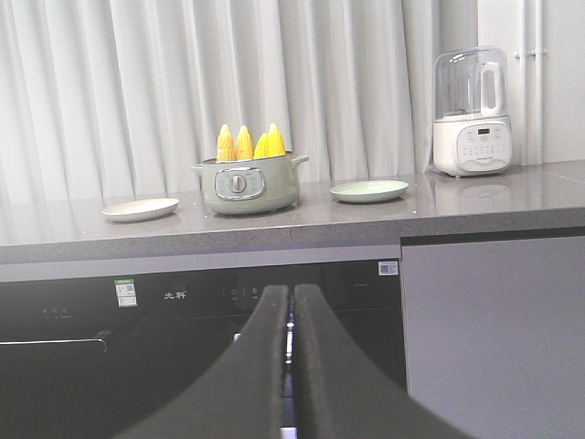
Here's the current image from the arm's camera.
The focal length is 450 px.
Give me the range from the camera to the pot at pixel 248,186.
Approximately 104 centimetres
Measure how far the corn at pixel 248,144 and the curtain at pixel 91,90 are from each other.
Approximately 75 centimetres
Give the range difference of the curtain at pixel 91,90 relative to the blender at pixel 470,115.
Approximately 30 centimetres
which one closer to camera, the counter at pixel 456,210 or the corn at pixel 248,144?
The counter
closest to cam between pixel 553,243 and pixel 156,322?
Pixel 553,243
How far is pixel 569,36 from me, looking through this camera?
Approximately 139 centimetres
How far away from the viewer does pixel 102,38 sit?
Approximately 154 centimetres
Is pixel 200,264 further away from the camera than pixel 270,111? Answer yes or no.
No
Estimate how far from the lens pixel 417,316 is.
Approximately 97 centimetres
